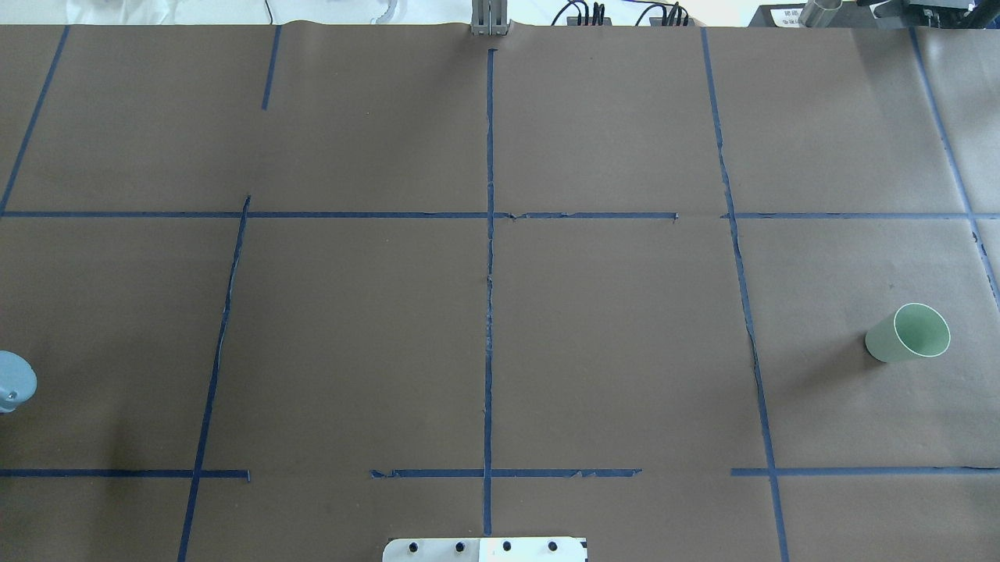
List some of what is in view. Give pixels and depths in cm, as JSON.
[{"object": "aluminium frame post", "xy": [488, 17], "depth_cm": 98.9}, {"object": "small metal cup", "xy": [816, 13], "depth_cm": 107.6}, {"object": "green plastic cup", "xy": [914, 330], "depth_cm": 79.7}]
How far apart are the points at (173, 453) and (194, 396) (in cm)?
8.0
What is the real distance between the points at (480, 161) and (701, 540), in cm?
66.1
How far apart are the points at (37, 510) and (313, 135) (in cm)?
66.8
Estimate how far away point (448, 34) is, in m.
1.03
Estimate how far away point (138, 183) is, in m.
0.91
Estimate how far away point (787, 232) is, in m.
0.89
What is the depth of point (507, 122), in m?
0.97
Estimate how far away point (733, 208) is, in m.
0.90
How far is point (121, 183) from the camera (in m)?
0.91
